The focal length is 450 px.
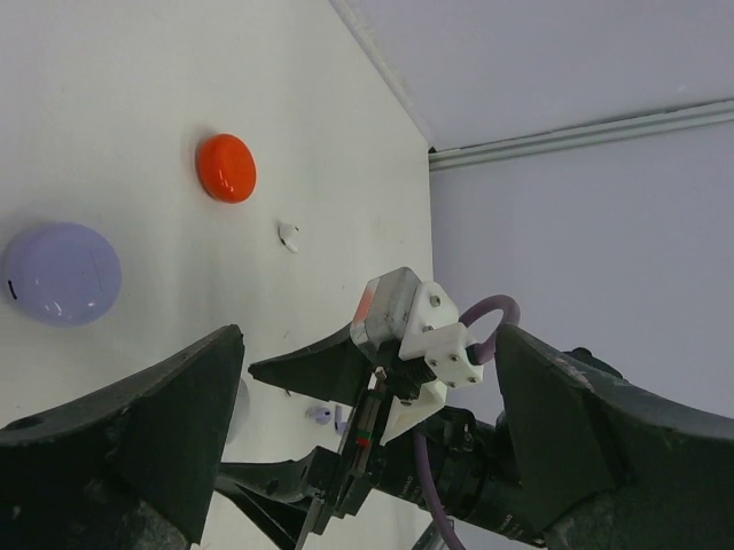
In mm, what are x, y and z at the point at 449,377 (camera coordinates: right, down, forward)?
(30, 42, 181)

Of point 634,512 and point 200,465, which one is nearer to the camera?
point 634,512

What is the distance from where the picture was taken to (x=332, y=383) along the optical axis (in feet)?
1.010

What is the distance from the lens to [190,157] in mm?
303

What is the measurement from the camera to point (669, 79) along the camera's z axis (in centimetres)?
69.6

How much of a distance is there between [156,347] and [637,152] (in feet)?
2.846

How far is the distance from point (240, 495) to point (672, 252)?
0.809 m

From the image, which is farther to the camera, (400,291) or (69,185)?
(69,185)

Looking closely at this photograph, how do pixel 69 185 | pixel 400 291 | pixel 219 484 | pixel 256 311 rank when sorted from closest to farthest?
pixel 400 291
pixel 69 185
pixel 219 484
pixel 256 311

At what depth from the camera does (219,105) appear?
0.333 m

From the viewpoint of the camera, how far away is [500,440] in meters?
0.231

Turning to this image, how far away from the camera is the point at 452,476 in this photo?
9.30 inches

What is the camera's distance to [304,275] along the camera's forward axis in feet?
1.408

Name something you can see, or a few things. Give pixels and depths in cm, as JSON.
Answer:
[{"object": "red case", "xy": [226, 169], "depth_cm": 30.8}]

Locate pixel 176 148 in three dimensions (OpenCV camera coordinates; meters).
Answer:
(-0.130, -0.082, 0.291)

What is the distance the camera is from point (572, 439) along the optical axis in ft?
0.292

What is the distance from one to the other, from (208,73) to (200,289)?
15.9 centimetres

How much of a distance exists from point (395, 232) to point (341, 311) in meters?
0.226
